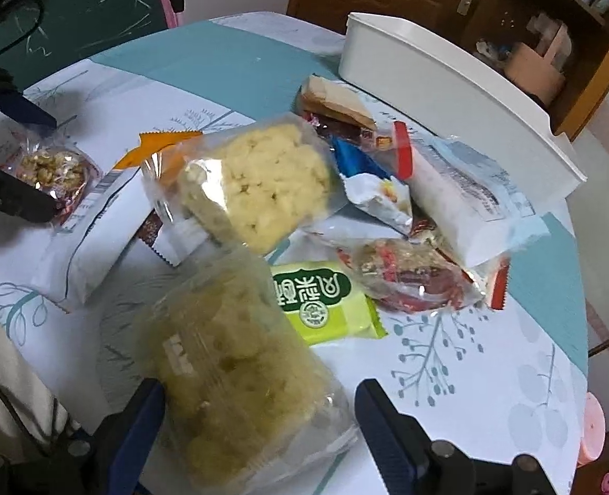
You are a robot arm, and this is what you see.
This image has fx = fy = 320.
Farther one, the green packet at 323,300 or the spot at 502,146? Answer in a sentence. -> The spot at 502,146 is the more distant one.
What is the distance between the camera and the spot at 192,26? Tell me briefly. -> Depth: 40.2 cm.
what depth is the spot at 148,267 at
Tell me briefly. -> Approximately 15.0 cm.
